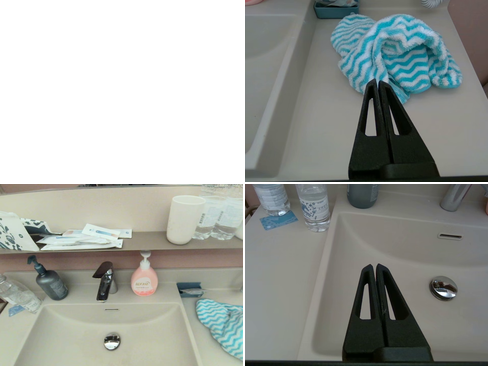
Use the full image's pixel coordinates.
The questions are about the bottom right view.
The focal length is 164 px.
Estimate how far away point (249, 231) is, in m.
0.41
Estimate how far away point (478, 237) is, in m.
0.42
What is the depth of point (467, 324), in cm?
37.9
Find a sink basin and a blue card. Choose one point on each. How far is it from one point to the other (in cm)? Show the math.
Sink basin: at (476, 322), depth: about 38.0 cm
Blue card: at (278, 220), depth: about 44.3 cm
Offset across the image: about 56.0 cm
Depth offset = 44.3 - 38.0 = 6.3 cm
Distance = sqrt(offset across the image^2 + depth offset^2) = sqrt(56.0^2 + 6.3^2) = 56.4 cm
